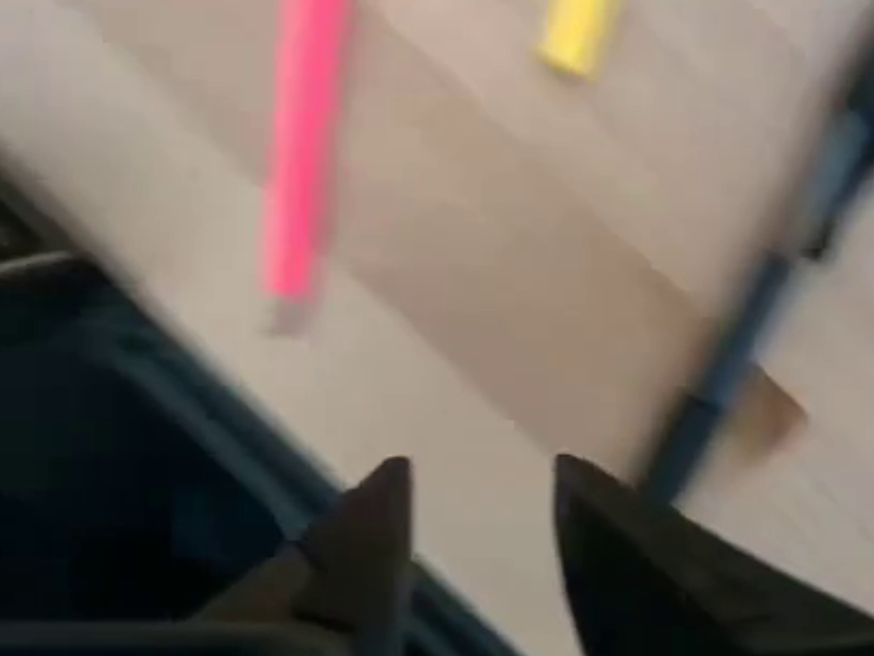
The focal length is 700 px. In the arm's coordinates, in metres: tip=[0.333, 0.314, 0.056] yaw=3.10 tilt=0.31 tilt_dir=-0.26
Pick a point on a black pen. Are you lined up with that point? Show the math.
Black pen: pixel (797, 254)
Going straight down, the gripper lands at: (532, 378)
Error right in the picture ≈ 0.052 m
Error up in the picture ≈ 0.030 m
Picture right, in the arm's axes = (cos(yaw), sin(yaw)) = (cos(3.10), sin(3.10)) = (-0.999, 0.042)
Picture up, in the arm's axes = (-sin(yaw), cos(yaw)) = (-0.042, -0.999)
Move = error right * picture right + error up * picture up = 0.052 * (-0.999, 0.042) + 0.030 * (-0.042, -0.999) = (-0.053, -0.028) m
Target = tip + move = (0.333, 0.314) + (-0.053, -0.028) = (0.280, 0.286) m
Length of the move = sqrt((-0.053)^2 + (-0.028)^2) = 0.060 m
Lined up (within 0.02 m)? 0.060 >= 0.02, so no
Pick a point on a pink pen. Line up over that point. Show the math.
Pink pen: pixel (305, 136)
Going straight down, the gripper lands at: (532, 378)
Error right in the picture ≈ -0.055 m
Error up in the picture ≈ 0.053 m
Picture right, in the arm's axes = (cos(yaw), sin(yaw)) = (cos(3.10), sin(3.10)) = (-0.999, 0.042)
Picture up, in the arm's axes = (-sin(yaw), cos(yaw)) = (-0.042, -0.999)
Move = error right * picture right + error up * picture up = -0.055 * (-0.999, 0.042) + 0.053 * (-0.042, -0.999) = (0.053, -0.055) m
Target = tip + move = (0.333, 0.314) + (0.053, -0.055) = (0.386, 0.259) m
Length of the move = sqrt(0.053^2 + (-0.055)^2) = 0.076 m
Lined up before the move (within 0.02 m)? 0.076 >= 0.02, so no
